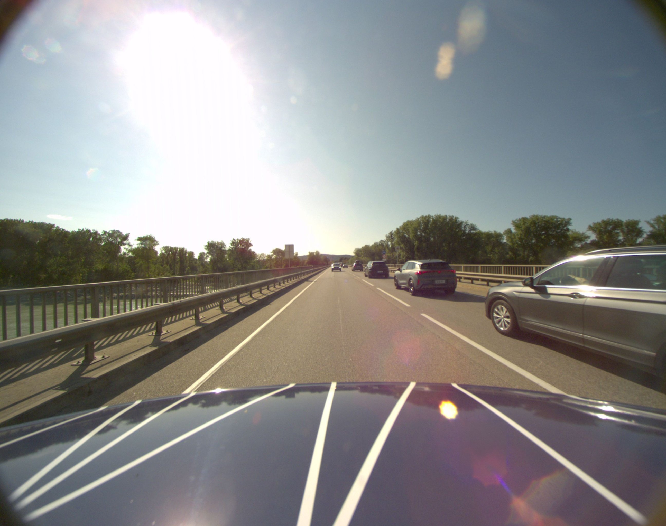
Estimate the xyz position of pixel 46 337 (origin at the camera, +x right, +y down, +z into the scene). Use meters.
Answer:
(-4.68, 1.17, 3.80)

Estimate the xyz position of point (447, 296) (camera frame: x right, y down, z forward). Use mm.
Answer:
(5130, 1403, 10575)

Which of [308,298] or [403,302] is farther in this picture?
[308,298]

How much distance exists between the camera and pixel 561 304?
3387 mm

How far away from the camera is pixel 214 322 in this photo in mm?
6364

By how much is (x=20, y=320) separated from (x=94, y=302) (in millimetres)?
1041

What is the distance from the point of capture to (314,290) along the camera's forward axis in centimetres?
1471

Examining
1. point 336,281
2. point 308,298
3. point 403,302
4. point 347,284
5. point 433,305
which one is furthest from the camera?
point 336,281

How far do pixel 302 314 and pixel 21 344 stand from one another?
565 centimetres

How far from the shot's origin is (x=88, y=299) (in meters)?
4.50

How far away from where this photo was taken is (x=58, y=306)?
13.2ft

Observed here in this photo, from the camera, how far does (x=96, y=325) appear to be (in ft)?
15.3

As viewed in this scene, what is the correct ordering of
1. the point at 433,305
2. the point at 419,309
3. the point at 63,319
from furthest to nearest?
the point at 433,305 > the point at 419,309 > the point at 63,319

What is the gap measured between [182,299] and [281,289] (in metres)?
7.22

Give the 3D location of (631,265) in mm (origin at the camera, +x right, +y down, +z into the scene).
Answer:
(3574, 0, 2810)

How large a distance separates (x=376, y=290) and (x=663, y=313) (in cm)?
1123

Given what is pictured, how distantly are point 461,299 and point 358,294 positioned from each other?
15.7 ft

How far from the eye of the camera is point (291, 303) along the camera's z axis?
10.1 m

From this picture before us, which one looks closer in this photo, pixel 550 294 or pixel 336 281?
pixel 550 294

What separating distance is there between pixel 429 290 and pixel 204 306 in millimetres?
7779

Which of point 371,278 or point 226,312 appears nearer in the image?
point 226,312

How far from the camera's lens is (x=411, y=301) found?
978cm

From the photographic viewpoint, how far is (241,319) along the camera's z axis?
7401mm
